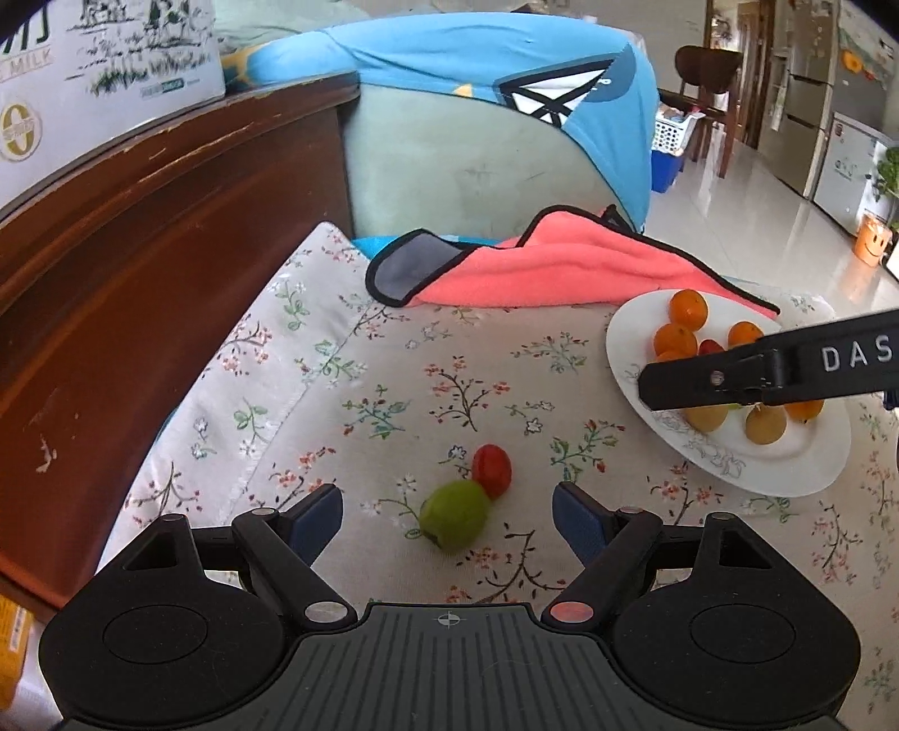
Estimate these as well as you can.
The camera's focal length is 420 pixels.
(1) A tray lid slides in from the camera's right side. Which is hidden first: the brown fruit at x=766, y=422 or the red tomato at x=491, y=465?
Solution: the brown fruit
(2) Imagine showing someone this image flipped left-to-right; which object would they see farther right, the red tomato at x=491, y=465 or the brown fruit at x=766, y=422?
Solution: the red tomato
